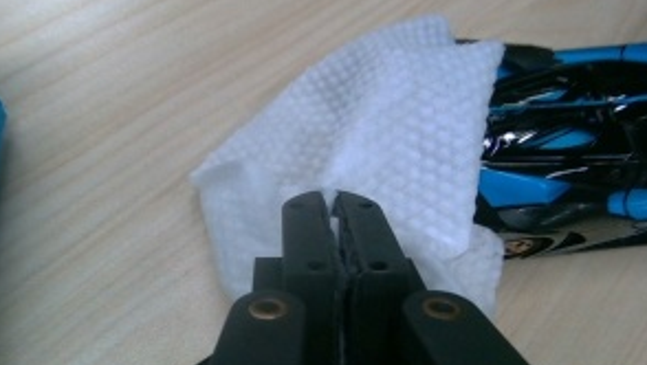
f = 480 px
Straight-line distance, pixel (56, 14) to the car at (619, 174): 0.189m.
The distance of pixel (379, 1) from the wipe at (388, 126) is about 0.108m.
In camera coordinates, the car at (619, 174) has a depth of 0.138m.
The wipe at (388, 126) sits 0.107m from the camera.
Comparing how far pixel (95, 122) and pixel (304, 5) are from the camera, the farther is pixel (304, 5).
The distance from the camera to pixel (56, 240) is 0.127m.
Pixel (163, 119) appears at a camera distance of 0.152m.
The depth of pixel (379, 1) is 0.197m.
